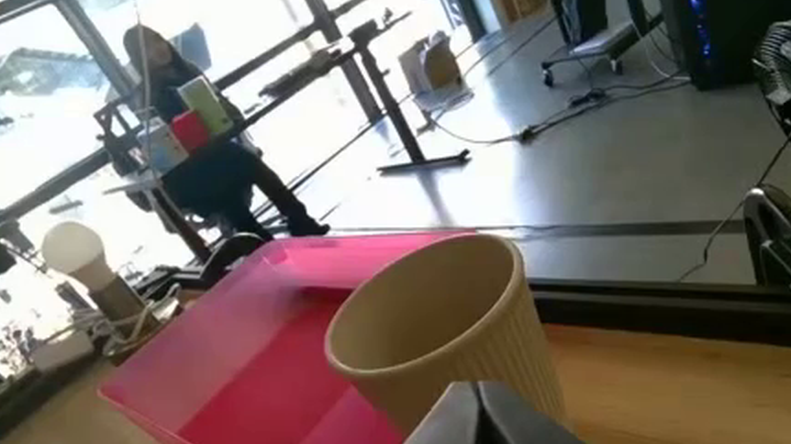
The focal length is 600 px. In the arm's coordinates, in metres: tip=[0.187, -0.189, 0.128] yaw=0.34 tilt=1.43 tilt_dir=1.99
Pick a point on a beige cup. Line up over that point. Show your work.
Beige cup: pixel (435, 327)
Going straight down, the gripper lands: below the picture
Error right in the picture: about -0.040 m
Error up in the picture: about 0.142 m
Picture right, in the arm's axes = (cos(yaw), sin(yaw)) = (cos(0.34), sin(0.34)) = (0.943, 0.333)
Picture up, in the arm's axes = (-sin(yaw), cos(yaw)) = (-0.333, 0.943)
Move = error right * picture right + error up * picture up = -0.040 * (0.943, 0.333) + 0.142 * (-0.333, 0.943) = (-0.085, 0.121) m
New position = tip + move = (0.187, -0.189) + (-0.085, 0.121) = (0.102, -0.068) m
Distance to move = sqrt((-0.085)^2 + 0.121^2) = 0.148 m
Lined up before the move (within 0.02 m)? 0.148 >= 0.02, so no
